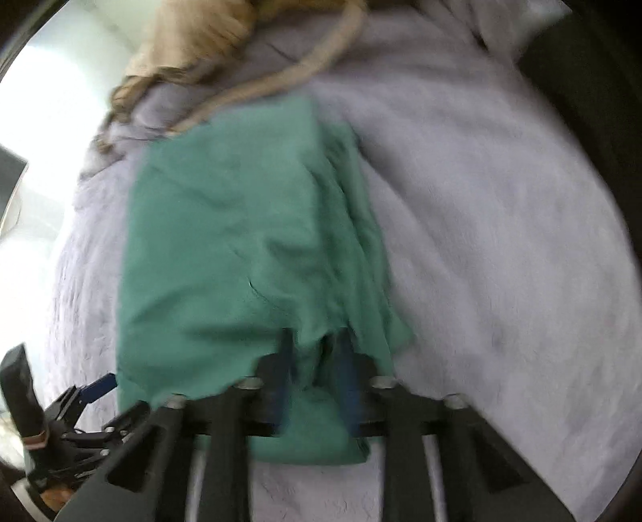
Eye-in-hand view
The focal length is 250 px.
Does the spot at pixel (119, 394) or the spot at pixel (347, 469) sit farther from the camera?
The spot at pixel (119, 394)
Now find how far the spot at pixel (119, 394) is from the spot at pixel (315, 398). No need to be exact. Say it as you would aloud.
One hundred seventy-seven millimetres
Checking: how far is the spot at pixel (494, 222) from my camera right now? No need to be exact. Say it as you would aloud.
One hundred thirty-six millimetres
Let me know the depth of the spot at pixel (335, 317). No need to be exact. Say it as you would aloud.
One hundred twenty-eight millimetres
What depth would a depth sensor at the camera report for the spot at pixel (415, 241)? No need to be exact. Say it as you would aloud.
One hundred forty-eight millimetres
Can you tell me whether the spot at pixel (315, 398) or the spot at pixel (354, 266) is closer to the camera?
The spot at pixel (315, 398)
